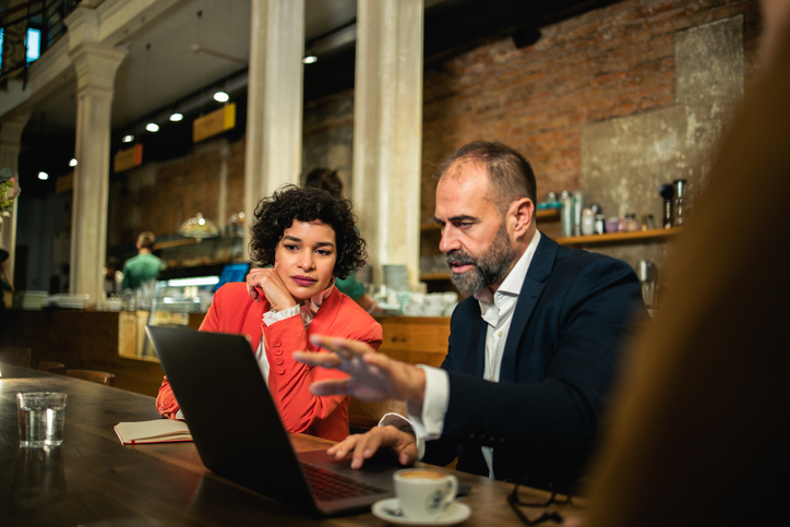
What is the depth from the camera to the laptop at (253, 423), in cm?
93.9
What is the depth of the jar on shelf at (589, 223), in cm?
574.6
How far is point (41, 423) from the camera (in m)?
1.350
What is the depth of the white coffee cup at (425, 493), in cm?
78.1
